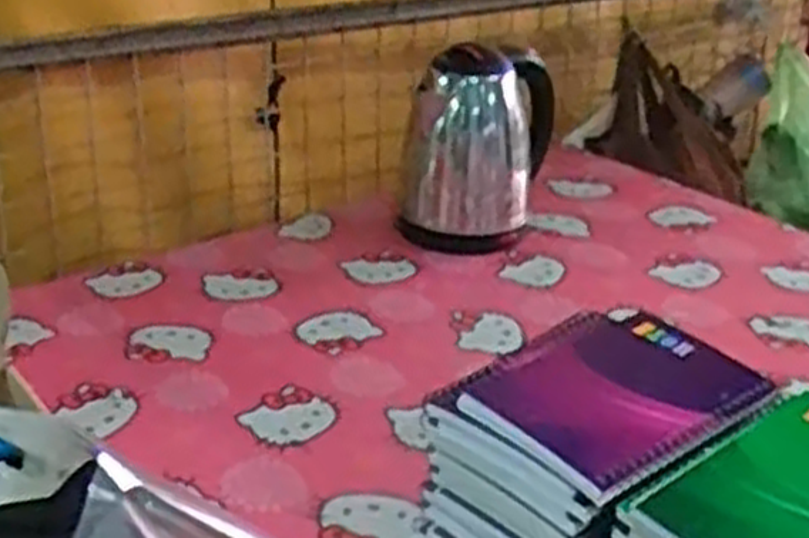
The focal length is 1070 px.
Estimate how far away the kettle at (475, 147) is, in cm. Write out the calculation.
Edge pixels: (475, 41), (475, 254)
True span ~ 24.9 cm
Span in the image = 254 - 41 = 213 px
Distance = focal length * true span / span in the image = 1070 * 24.9 / 213 = 125.1 cm
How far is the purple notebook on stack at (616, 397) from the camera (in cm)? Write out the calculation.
Edge pixels: (460, 409), (775, 387)
True span ~ 14.7 cm
Span in the image = sqrt((775 - 460)**2 + (409 - 387)**2) = 316 px
Distance = focal length * true span / span in the image = 1070 * 14.7 / 316 = 49.8 cm
